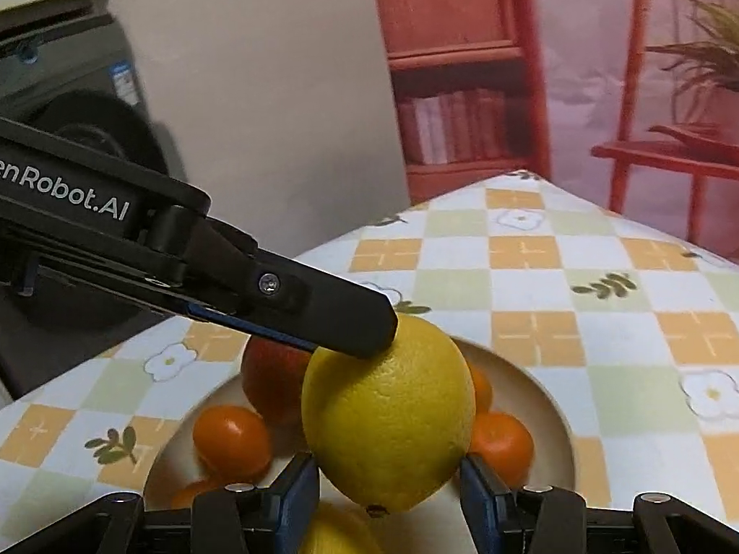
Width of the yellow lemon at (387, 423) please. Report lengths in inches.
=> 1.8 in.
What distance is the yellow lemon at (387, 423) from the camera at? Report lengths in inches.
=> 5.2 in.
